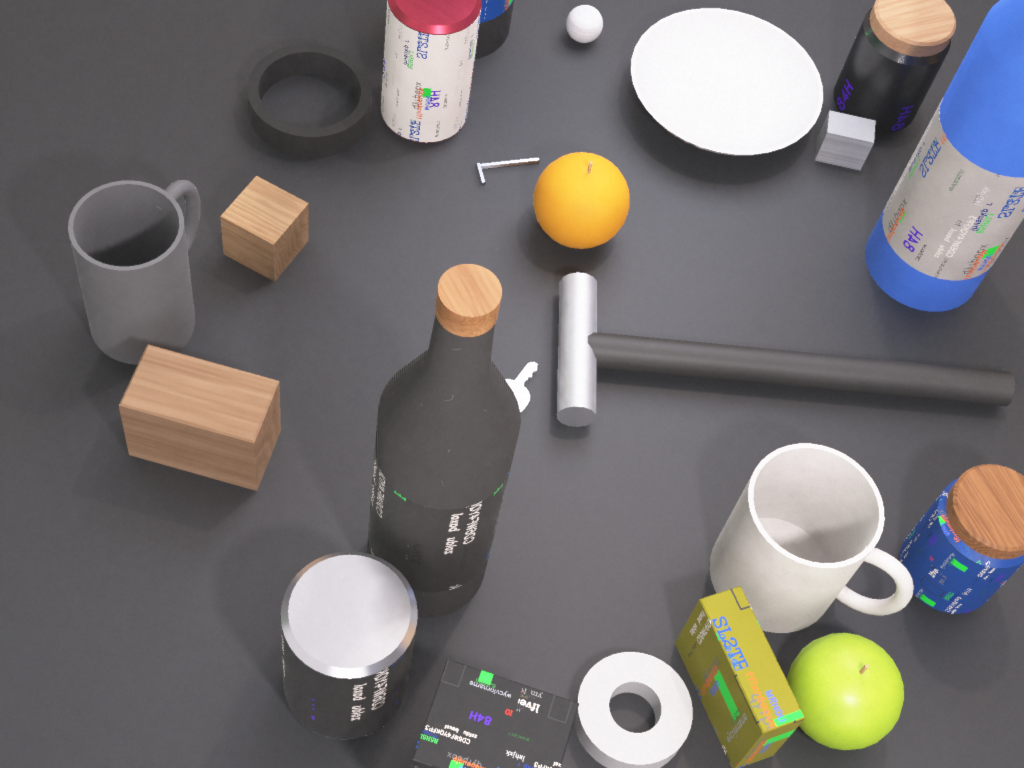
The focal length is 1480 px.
the mug at pixel (812,526) grasp width = 11 centimetres
est. distance the block at pixel (265,228) to the jar at pixel (968,540) = 50 centimetres
shallower of the block at pixel (265,228) and the ball = the block
the block at pixel (265,228)_width = 6 centimetres
